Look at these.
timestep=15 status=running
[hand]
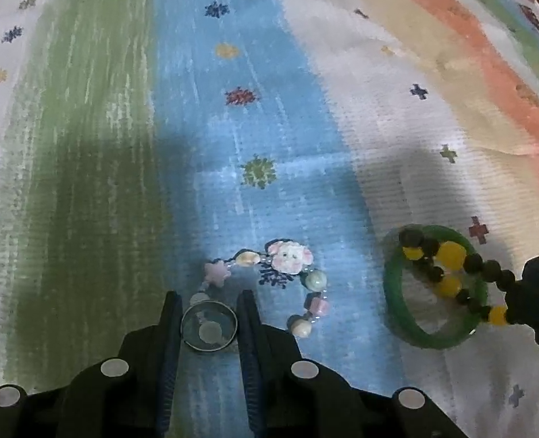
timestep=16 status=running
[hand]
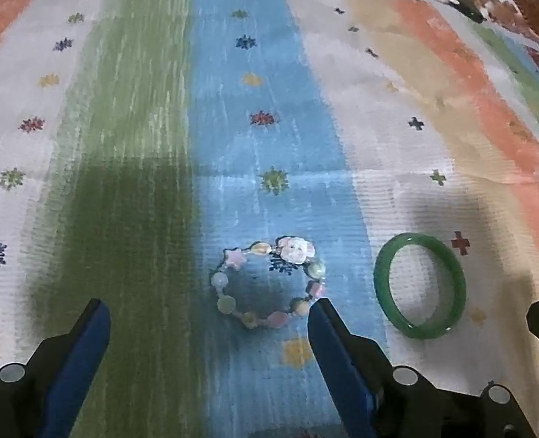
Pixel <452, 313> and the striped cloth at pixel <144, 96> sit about 28 centimetres from each other.
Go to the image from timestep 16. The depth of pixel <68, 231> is 19 centimetres.
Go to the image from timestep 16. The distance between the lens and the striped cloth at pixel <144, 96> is 26 centimetres.
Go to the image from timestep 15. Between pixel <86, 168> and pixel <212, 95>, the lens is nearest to pixel <86, 168>.
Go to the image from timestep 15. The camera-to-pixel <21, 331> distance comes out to 13 centimetres.
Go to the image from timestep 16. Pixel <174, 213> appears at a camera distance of 22 centimetres.
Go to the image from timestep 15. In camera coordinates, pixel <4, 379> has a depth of 12 centimetres.
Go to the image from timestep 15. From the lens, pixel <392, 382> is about 16 centimetres away.
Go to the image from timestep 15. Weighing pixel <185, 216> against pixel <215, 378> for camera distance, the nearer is pixel <215, 378>.
